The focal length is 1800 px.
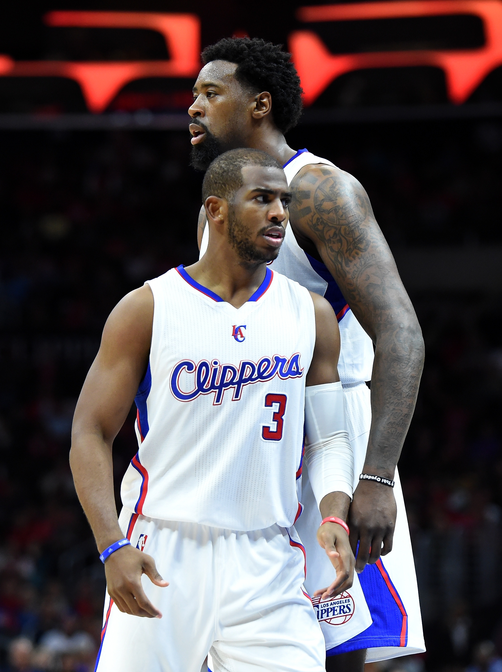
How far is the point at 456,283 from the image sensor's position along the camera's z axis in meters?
29.3

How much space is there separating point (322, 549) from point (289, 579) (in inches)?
25.5

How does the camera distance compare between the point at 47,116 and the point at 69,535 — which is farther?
the point at 47,116

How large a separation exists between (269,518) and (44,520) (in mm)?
18139

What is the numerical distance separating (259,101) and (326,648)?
80.6 inches

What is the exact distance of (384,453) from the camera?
5.21 meters

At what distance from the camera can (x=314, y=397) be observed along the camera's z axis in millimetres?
5379

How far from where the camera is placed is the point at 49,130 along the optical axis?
3238 centimetres

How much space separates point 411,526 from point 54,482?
533cm

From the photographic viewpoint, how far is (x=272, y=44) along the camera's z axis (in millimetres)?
7000

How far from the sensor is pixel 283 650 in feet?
16.1

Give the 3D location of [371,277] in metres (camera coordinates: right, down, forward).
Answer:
(0.37, -0.18, 5.55)

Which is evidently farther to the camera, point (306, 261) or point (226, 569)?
point (306, 261)

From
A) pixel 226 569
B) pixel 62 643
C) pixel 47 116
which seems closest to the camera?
pixel 226 569

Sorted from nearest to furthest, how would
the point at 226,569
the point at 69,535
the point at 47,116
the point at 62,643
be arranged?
the point at 226,569 < the point at 62,643 < the point at 69,535 < the point at 47,116

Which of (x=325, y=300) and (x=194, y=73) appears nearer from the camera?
(x=325, y=300)

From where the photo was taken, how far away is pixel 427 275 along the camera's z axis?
96.5ft

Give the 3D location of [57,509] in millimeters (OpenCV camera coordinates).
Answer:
(-2503, 2239, 23250)

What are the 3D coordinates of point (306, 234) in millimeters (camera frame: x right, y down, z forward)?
(182, -332, 5898)

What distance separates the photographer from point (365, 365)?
634 centimetres

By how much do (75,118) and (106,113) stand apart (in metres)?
2.48

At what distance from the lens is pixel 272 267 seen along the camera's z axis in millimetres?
6152

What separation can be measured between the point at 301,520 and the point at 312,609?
684 millimetres
